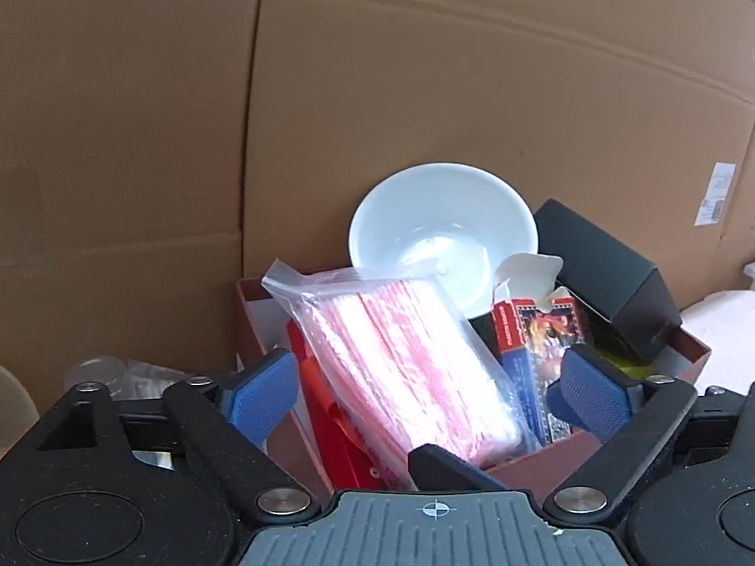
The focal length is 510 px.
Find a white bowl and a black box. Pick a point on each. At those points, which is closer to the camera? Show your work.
White bowl: at (442, 234), depth: about 34.6 cm
Black box: at (608, 275), depth: about 29.2 cm
Depths: 29.2 < 34.6
Closer: black box
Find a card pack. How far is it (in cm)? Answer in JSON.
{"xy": [537, 325], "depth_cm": 26.8}
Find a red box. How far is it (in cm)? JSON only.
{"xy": [560, 463], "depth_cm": 24.1}
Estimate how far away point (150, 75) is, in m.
0.23
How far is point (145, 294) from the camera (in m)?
0.28
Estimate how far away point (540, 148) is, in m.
0.40
